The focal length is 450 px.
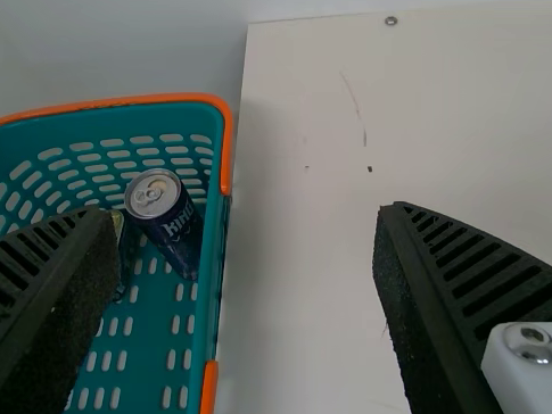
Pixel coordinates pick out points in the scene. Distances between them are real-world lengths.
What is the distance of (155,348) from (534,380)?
0.487 metres

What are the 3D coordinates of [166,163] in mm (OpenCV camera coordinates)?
(-123, -50, 500)

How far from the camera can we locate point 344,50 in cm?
48.5

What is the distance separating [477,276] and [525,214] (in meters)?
0.323

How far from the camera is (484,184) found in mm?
384

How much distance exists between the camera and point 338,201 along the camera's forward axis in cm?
39.6

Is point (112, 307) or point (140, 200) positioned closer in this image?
point (140, 200)

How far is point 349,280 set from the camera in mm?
360

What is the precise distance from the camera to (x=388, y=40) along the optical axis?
0.483 meters

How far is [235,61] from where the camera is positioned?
22.94 inches

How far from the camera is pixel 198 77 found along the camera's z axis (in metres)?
0.612

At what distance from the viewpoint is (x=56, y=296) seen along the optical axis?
3.38 inches

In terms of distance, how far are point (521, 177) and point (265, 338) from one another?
0.841 ft

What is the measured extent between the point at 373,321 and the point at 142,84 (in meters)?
0.470

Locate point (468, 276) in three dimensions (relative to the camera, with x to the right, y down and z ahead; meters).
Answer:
(0.038, 0.014, 0.088)

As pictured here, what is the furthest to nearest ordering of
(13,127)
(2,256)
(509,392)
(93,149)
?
(93,149)
(13,127)
(2,256)
(509,392)

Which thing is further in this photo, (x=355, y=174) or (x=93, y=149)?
(x=93, y=149)

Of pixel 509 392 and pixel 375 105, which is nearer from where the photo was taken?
pixel 509 392

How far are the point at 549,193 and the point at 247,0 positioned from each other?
0.374 m

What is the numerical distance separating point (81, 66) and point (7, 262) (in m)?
0.589

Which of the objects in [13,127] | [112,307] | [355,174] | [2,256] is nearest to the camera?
[2,256]

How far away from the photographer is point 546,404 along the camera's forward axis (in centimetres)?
6.1

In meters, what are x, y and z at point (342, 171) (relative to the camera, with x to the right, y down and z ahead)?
(0.061, -0.034, 0.410)
